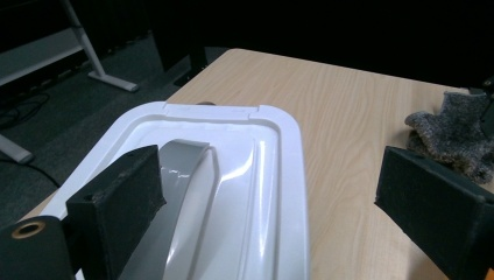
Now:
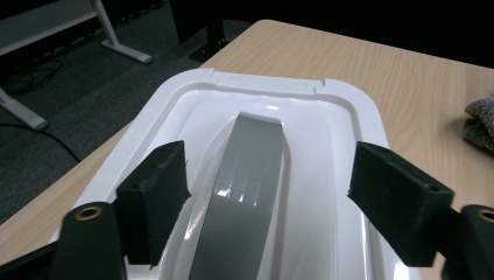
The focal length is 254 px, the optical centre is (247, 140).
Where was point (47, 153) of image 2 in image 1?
[31, 186]
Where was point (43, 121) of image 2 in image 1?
[29, 154]
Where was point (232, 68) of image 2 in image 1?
[201, 95]
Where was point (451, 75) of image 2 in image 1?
[399, 91]
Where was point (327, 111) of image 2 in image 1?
[259, 133]
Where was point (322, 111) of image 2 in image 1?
[254, 133]
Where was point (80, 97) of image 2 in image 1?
[67, 128]
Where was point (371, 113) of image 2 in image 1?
[292, 133]
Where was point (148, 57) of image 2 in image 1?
[134, 86]
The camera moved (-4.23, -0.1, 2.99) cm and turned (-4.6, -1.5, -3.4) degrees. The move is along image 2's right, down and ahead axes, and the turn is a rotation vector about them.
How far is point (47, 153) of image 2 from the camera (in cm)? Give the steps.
In image 1: (31, 186)
Lens distortion: small
Without the rotation = (31, 186) rotated by (4.6, 1.5, 3.4) degrees = (42, 152)
Disparity in x = 42 - 47 = -5 px, too small to triangulate
Estimated depth ≈ 121.9 cm
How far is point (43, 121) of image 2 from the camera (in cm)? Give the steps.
In image 1: (29, 154)
Lens distortion: small
Without the rotation = (29, 154) rotated by (4.6, 1.5, 3.4) degrees = (40, 121)
Disparity in x = 40 - 43 = -3 px, too small to triangulate
Estimated depth ≈ 131.7 cm
